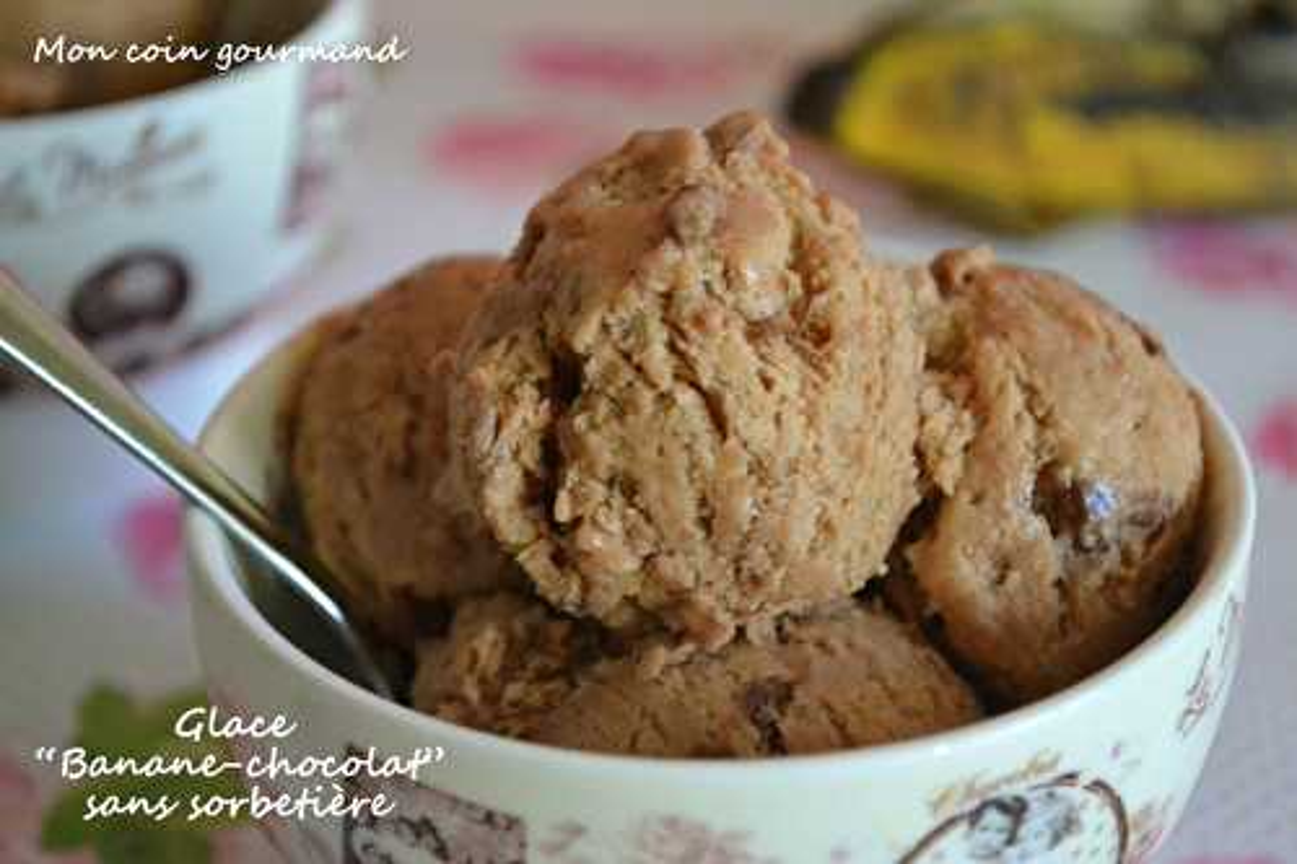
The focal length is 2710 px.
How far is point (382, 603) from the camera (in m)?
0.325
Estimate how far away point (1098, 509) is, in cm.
30.5
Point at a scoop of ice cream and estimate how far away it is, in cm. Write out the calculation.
Position in the image: (691, 686)
Opposite edges: (421, 681), (971, 691)
Span in the image = √((971 - 421)² + (691 - 681)²) = 550 px
Actual span ≈ 6.0 cm
Distance = focal length × actual span / span in the image = 2710 × 6.0 / 550 = 29.6 cm
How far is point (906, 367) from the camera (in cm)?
30.1
